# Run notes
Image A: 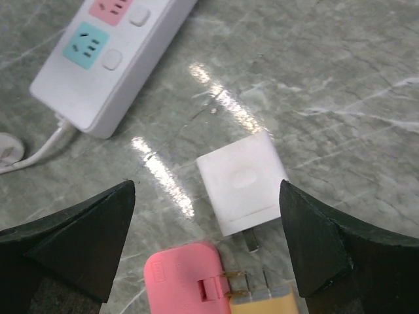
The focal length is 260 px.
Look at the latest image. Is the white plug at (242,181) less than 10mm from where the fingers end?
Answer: No.
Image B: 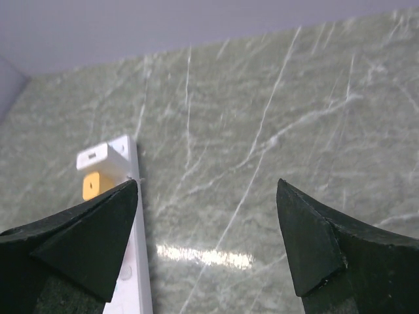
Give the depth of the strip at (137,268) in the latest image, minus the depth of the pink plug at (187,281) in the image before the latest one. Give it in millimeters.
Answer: 151mm.
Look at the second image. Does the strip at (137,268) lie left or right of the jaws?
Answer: Left.
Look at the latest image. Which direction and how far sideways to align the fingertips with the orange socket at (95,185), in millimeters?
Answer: Left 169mm.
